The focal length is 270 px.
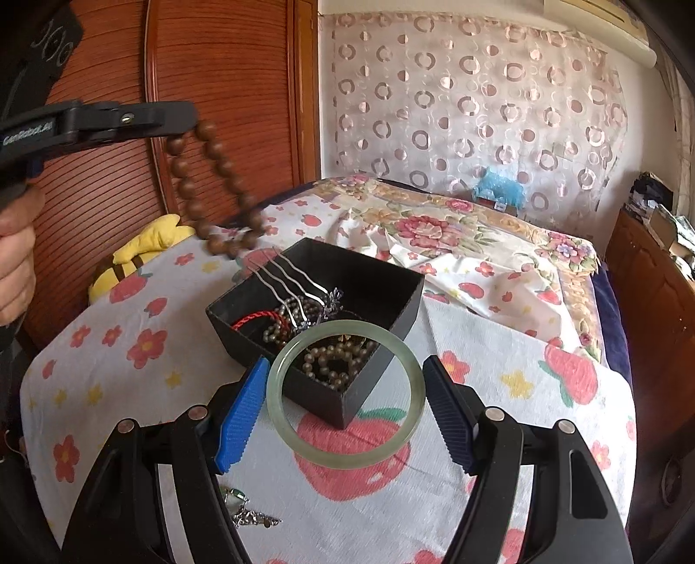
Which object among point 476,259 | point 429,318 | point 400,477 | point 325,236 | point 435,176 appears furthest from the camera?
point 435,176

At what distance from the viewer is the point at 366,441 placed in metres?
0.164

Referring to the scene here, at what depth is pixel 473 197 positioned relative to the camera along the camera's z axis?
5.209 feet

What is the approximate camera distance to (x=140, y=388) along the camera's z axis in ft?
0.608

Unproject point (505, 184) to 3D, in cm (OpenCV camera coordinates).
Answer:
(110.6, -75.5, 151.2)

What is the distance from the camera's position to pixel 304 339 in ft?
0.406

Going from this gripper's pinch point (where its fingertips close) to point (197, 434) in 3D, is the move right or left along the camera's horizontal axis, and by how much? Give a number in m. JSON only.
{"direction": "left", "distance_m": 0.046}

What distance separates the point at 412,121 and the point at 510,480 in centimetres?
208.0

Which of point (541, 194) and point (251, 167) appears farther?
point (541, 194)

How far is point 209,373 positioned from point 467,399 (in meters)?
0.208

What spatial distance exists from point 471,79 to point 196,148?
171.4 centimetres

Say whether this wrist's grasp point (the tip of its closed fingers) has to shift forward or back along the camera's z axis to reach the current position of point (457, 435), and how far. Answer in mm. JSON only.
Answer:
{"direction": "back", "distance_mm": 57}

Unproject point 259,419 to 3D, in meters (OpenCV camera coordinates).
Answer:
(-0.064, 0.094, 0.176)

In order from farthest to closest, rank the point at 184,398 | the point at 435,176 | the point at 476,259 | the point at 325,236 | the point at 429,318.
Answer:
the point at 435,176 > the point at 325,236 > the point at 476,259 > the point at 429,318 > the point at 184,398

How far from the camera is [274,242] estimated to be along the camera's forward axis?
32.32 inches

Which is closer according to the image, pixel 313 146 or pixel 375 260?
pixel 375 260

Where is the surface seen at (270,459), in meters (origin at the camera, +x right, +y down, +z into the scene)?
(-0.052, 0.114, 0.153)

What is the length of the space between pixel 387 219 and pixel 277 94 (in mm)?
779

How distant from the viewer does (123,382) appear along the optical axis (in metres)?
0.187

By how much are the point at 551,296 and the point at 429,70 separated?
5.675 ft

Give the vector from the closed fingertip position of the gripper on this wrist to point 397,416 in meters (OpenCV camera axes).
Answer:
(0.036, 0.054, 0.048)

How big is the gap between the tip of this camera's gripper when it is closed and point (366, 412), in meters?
0.074

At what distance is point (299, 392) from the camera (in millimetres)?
166

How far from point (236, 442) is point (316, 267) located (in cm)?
20.8

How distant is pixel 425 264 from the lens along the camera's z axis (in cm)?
76.1

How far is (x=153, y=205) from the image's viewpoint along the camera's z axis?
71.7cm

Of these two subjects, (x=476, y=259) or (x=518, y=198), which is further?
(x=518, y=198)
